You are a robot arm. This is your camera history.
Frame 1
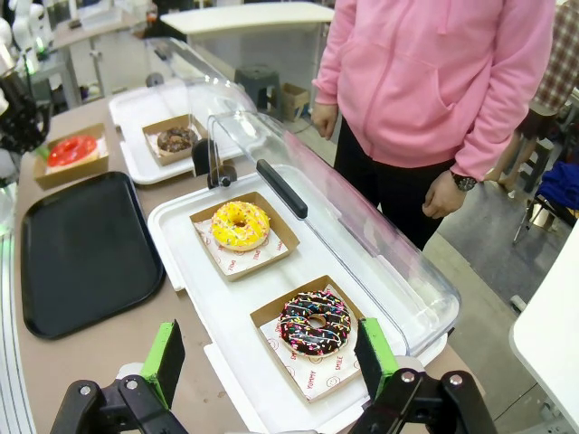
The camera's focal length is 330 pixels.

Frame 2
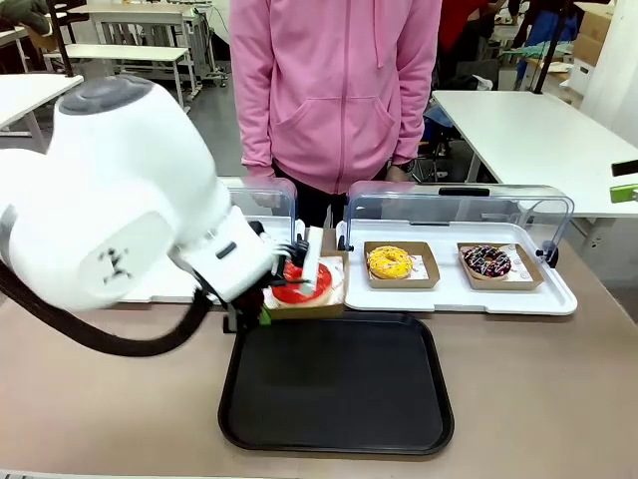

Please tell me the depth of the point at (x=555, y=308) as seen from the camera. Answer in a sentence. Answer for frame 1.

The point at (x=555, y=308) sits 18.6 inches from the camera.

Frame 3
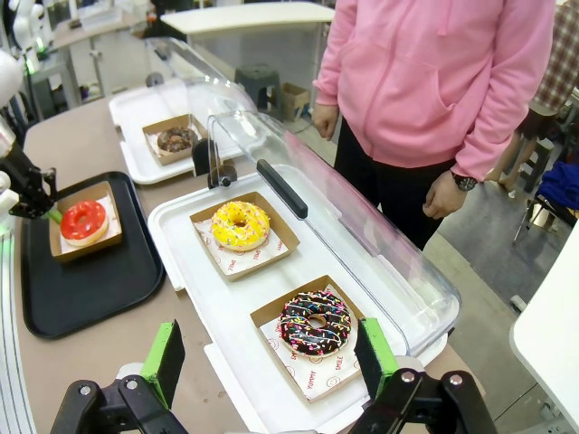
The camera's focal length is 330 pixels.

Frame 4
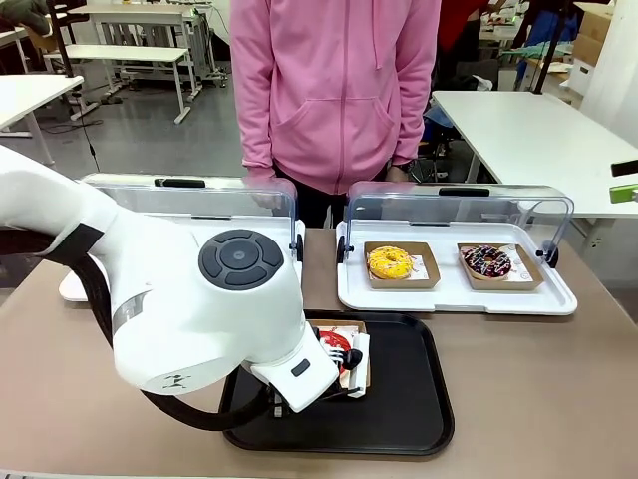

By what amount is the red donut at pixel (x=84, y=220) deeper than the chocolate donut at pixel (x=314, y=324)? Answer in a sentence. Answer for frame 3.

The range offset of the red donut at pixel (x=84, y=220) beyond the chocolate donut at pixel (x=314, y=324) is 3.3 inches.

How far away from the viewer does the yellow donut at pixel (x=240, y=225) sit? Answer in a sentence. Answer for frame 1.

From where the picture was taken, the yellow donut at pixel (x=240, y=225) is about 21.0 inches away.

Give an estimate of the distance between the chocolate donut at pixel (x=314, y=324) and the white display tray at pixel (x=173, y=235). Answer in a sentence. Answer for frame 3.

The segment joining the chocolate donut at pixel (x=314, y=324) and the white display tray at pixel (x=173, y=235) has a length of 11.1 inches.

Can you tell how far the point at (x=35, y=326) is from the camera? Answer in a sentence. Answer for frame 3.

The range from the camera to the point at (x=35, y=326) is 15.4 inches.

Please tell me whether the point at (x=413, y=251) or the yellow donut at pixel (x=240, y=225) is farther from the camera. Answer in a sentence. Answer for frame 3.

For the point at (x=413, y=251) versus the yellow donut at pixel (x=240, y=225), the deeper object is the yellow donut at pixel (x=240, y=225).

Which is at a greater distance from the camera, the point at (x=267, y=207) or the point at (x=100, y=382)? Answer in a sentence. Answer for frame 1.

Seen from the camera, of the point at (x=267, y=207) and the point at (x=100, y=382) the further one is the point at (x=267, y=207).

